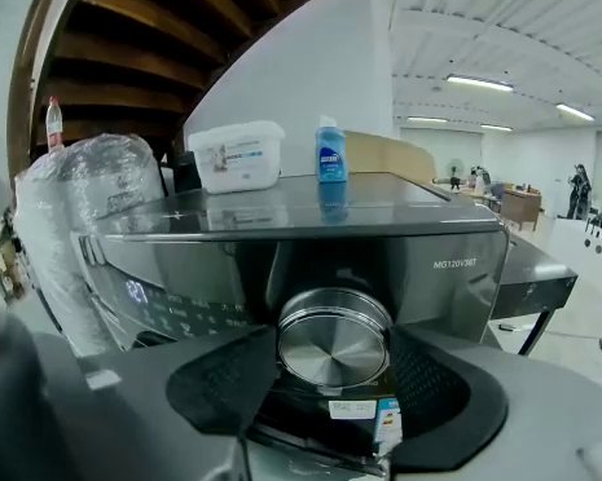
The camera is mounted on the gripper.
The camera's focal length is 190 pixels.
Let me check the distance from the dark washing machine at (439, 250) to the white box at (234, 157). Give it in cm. 31.6
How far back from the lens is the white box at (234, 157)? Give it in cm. 30.2
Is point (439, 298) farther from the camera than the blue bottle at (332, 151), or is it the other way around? blue bottle at (332, 151)
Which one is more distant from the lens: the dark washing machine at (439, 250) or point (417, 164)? point (417, 164)
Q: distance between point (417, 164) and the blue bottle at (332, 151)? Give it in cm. 63.4
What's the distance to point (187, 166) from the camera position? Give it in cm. 108.5
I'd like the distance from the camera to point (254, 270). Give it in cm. 10.7
